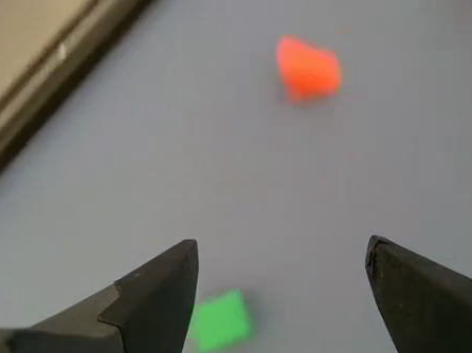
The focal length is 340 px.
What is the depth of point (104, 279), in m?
0.262
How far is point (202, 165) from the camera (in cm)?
27.2
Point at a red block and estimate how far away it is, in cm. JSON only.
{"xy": [309, 69], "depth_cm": 25.2}
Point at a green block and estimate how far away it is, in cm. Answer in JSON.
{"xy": [222, 319], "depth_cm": 22.4}
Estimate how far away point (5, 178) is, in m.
0.298
